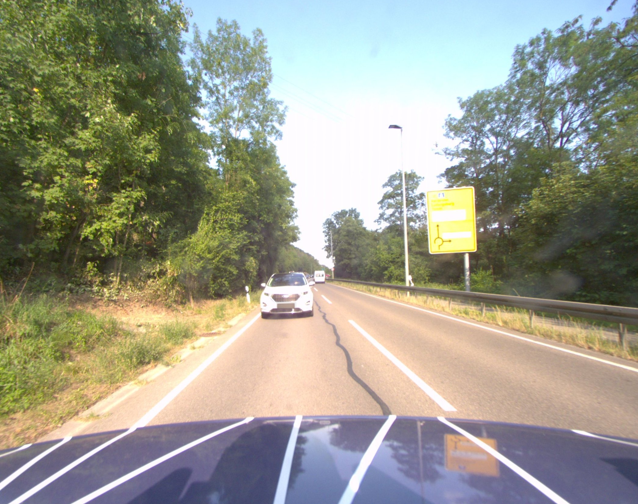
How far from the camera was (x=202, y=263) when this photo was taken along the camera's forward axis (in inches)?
460

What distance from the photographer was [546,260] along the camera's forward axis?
36.5 ft

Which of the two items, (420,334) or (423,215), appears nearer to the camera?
(420,334)

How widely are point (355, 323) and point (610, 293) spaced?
827cm

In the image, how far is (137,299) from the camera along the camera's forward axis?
9.08 m

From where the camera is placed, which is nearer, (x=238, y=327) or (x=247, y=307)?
(x=238, y=327)

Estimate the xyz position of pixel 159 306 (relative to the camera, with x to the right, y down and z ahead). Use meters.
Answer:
(-5.83, 1.96, 9.50)

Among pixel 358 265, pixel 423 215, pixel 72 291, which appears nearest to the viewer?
pixel 72 291

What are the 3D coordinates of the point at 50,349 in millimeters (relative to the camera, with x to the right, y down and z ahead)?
(-4774, 1720, 4426)

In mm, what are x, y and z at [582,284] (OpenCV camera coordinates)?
(9539, 1219, 10756)

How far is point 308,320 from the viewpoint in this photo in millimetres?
9884

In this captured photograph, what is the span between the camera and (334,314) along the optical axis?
11.2m

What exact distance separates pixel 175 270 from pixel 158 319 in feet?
5.98

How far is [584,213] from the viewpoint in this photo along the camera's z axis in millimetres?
9975

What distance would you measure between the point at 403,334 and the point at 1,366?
26.0ft

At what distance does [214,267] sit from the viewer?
12.8 meters

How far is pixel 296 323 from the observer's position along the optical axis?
30.1 feet

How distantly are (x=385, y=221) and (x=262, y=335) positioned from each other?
121 ft

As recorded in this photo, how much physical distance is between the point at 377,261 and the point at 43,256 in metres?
32.2

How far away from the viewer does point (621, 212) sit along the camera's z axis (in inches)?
343

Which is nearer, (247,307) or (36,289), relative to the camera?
(36,289)

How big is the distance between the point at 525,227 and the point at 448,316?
5.76m

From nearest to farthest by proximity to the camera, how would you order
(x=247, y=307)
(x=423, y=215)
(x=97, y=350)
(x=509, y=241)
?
(x=97, y=350)
(x=247, y=307)
(x=509, y=241)
(x=423, y=215)
